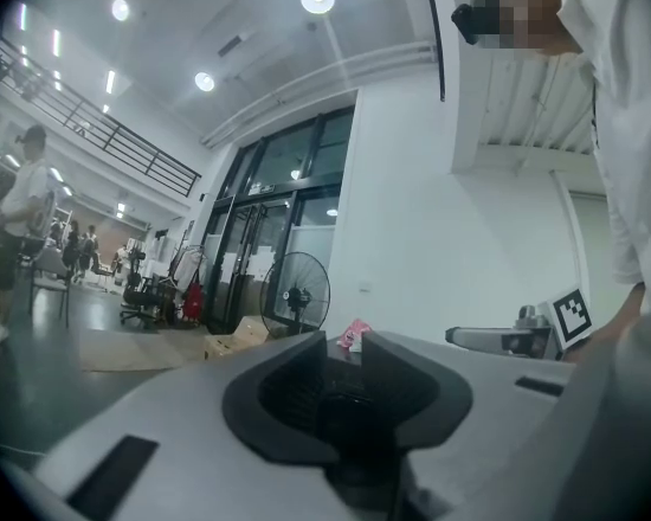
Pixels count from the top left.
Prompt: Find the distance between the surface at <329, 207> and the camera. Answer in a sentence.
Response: Judging by eye, the surface at <329, 207> is 2.53 m from the camera.

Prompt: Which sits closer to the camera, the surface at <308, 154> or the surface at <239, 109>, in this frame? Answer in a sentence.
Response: Between the surface at <308, 154> and the surface at <239, 109>, the one that comes first in depth is the surface at <308, 154>.

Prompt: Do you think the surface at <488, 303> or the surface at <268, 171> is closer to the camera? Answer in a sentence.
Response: Between the surface at <268, 171> and the surface at <488, 303>, the nearer to the camera turns out to be the surface at <488, 303>.

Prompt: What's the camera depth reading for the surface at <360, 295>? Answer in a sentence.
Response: The surface at <360, 295> appears at a camera distance of 1.58 m.

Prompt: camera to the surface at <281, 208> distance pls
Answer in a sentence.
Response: The surface at <281, 208> lies at roughly 2.92 m from the camera.

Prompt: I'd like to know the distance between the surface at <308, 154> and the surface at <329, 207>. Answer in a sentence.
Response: In the real scene, the surface at <308, 154> and the surface at <329, 207> are separated by 1.26 m, point to point.

